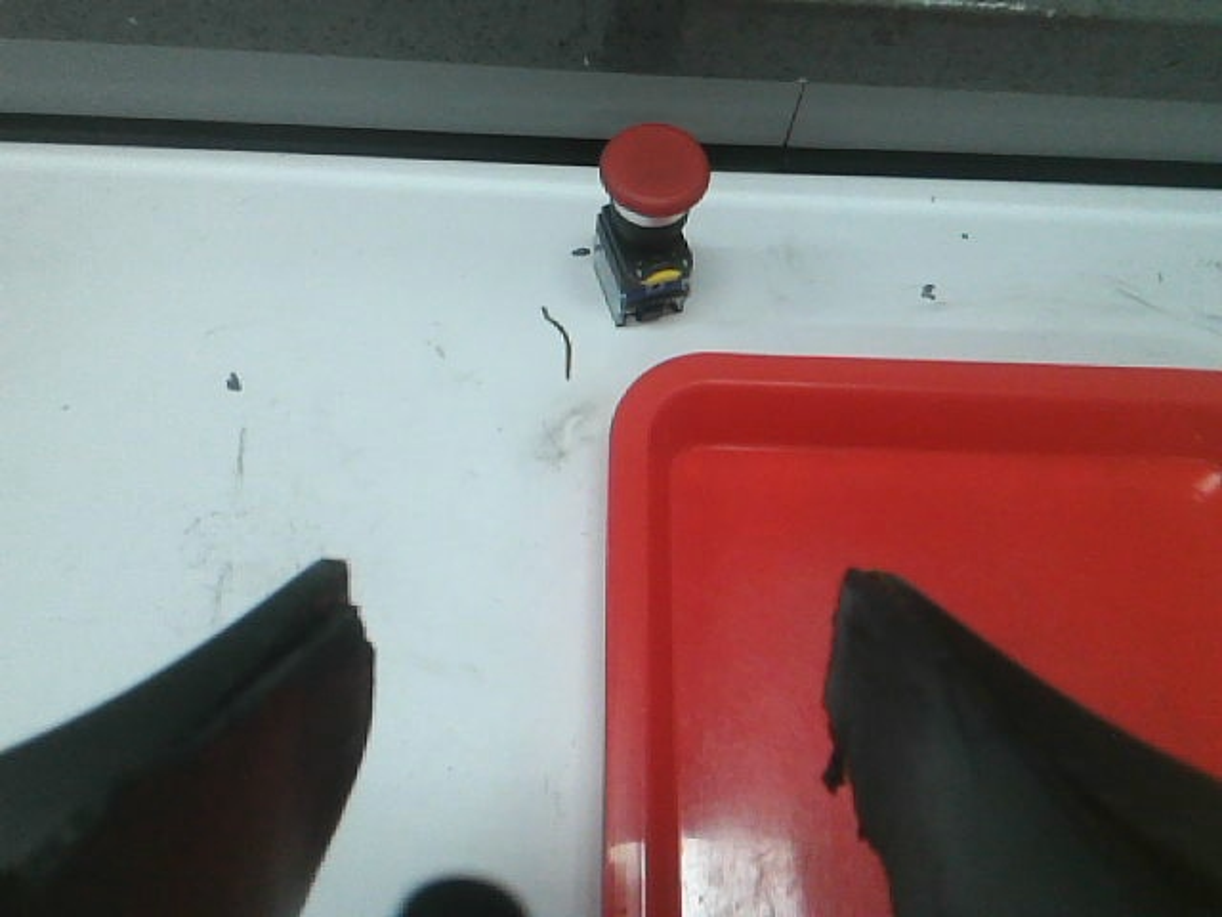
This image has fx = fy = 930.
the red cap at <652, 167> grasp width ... 4 centimetres
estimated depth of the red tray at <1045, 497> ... 35 centimetres
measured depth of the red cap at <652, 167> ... 32 centimetres
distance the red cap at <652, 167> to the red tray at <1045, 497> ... 19 centimetres
